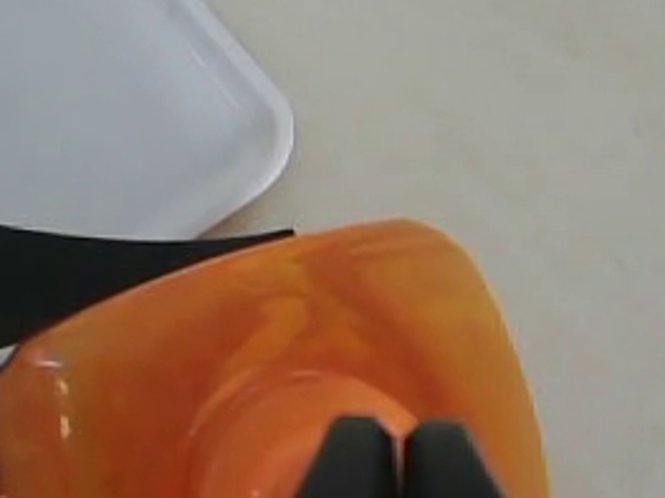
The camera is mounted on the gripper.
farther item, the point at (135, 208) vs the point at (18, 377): point at (135, 208)
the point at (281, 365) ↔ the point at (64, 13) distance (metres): 0.308
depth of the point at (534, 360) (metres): 0.391
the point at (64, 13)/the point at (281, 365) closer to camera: point at (281, 365)
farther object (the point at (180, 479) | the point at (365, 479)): point at (180, 479)
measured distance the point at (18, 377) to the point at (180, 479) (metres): 0.035
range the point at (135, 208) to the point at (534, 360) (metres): 0.140
